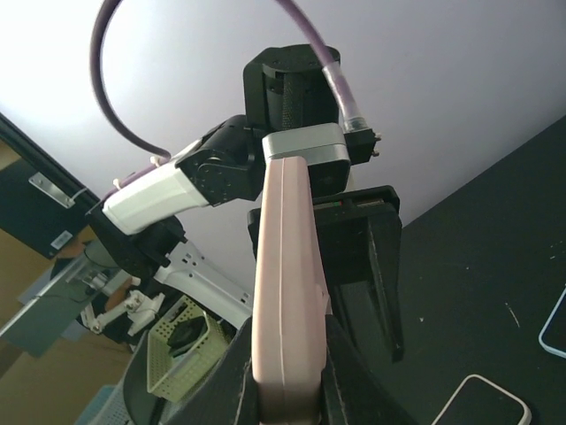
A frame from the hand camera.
**does point (250, 168) sit closer to the lens than point (461, 96) does**
yes

**does point (18, 374) sit closer to the lens than point (329, 61) does**
no

**does point (49, 190) sit closer to the lens than point (542, 402) does**
no

